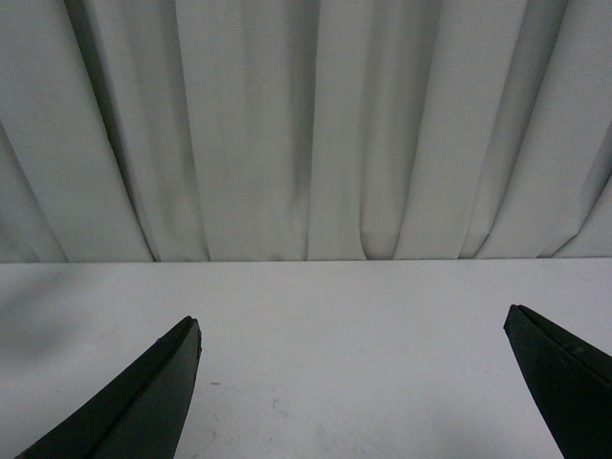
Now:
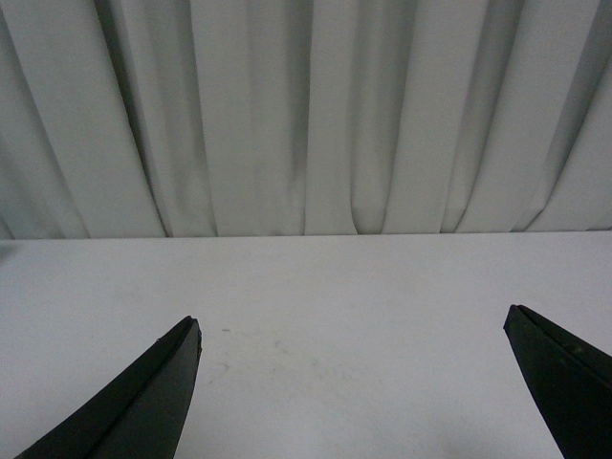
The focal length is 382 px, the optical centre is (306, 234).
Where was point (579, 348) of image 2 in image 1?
on the gripper
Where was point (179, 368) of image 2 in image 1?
on the gripper
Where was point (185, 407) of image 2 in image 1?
on the gripper
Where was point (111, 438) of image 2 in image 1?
on the gripper
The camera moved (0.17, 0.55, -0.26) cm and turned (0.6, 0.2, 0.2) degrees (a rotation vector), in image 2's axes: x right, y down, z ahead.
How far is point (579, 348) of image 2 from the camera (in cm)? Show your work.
Same point in image 1: it moves with the camera, so can't triangulate
Estimated depth ≈ 7.8 cm
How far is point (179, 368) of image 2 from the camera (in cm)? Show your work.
Same point in image 1: it moves with the camera, so can't triangulate
Estimated depth ≈ 8.9 cm
